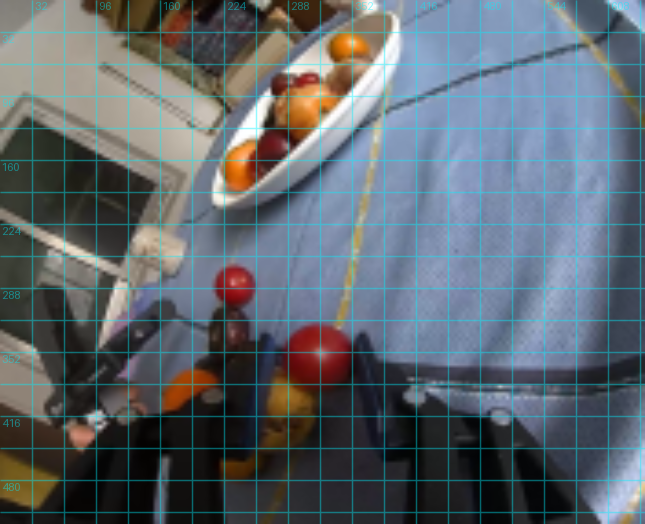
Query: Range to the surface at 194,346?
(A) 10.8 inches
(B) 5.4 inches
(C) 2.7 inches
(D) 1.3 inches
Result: A
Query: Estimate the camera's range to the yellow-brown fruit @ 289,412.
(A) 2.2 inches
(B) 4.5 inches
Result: B
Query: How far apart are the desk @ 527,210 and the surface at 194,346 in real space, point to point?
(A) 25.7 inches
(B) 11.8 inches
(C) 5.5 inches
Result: B
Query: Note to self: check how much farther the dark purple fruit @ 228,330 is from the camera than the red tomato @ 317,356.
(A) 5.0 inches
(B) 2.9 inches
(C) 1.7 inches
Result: B
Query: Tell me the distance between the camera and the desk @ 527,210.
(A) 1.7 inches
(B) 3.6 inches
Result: B
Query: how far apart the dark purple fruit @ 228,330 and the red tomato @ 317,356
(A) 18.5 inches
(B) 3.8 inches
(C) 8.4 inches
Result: B
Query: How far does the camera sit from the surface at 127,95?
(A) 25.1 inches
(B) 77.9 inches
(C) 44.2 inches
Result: C
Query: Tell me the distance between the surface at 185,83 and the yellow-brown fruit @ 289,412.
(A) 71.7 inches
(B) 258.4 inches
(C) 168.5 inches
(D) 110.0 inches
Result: A
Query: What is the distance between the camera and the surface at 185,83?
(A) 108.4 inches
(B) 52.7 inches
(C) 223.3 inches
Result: B
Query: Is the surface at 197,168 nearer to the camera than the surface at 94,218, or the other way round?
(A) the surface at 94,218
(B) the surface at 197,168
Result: A
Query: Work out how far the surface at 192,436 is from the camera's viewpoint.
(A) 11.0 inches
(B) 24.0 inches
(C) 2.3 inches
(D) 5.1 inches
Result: C
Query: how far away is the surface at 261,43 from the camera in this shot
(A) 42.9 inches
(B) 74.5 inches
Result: A
